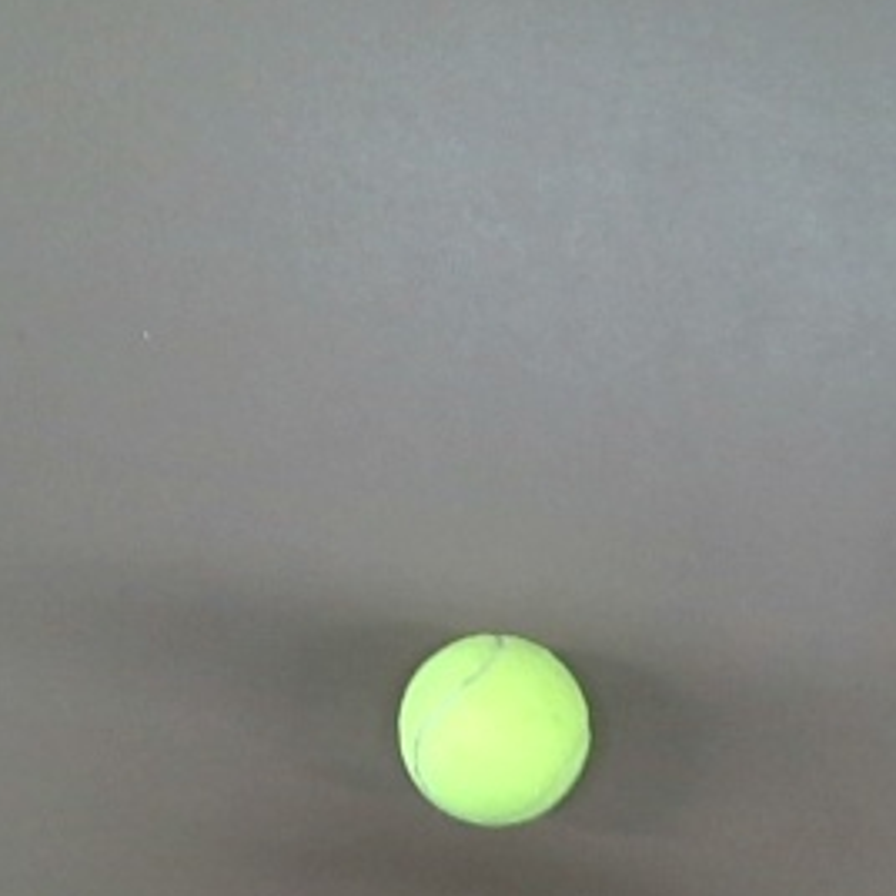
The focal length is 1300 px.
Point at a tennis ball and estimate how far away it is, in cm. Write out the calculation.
Position in the image: (493, 713)
Edge pixels: (399, 730), (590, 730)
Span in pixels = 590 − 399 = 191 px
True span ≈ 6.5 cm
Depth = focal length × true span ÷ span in pixels = 1300 × 6.5 ÷ 191 = 44.2 cm
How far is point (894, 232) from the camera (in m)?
0.44
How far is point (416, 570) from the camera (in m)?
0.47
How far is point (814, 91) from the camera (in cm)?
43.1
